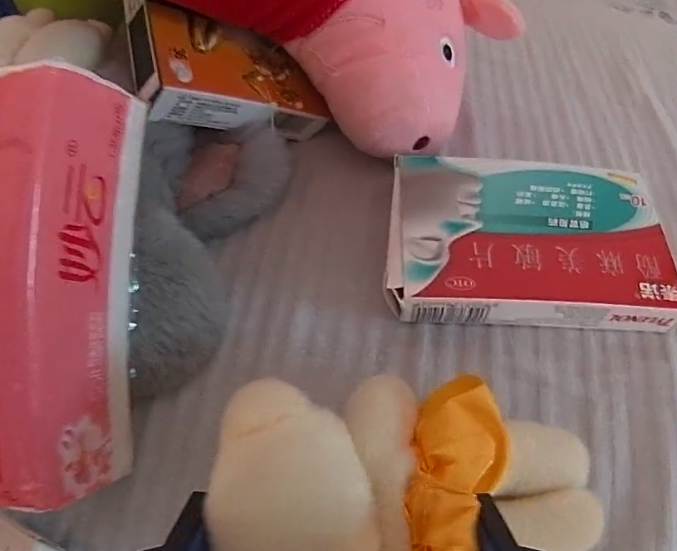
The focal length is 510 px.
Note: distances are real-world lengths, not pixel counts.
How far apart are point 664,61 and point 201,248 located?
340mm

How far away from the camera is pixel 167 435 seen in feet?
0.51

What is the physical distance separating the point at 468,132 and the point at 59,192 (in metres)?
0.19

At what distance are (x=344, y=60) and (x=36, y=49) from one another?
130 mm

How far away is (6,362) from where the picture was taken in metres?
0.10

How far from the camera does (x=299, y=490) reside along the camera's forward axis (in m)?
0.09

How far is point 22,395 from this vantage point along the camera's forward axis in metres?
0.10

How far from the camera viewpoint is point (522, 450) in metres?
0.11

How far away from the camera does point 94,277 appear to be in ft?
0.41

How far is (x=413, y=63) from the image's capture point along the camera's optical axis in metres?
0.19

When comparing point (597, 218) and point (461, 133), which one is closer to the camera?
point (597, 218)

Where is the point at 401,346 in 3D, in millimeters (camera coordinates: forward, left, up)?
(168, -21, -23)

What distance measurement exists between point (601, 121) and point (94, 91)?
0.24 meters

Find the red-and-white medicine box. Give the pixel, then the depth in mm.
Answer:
(527, 243), 170 mm

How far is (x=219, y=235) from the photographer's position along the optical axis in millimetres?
201

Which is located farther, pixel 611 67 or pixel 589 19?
pixel 589 19

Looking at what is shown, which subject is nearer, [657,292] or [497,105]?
[657,292]

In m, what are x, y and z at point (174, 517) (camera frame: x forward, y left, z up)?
(0.138, 0.051, -0.072)
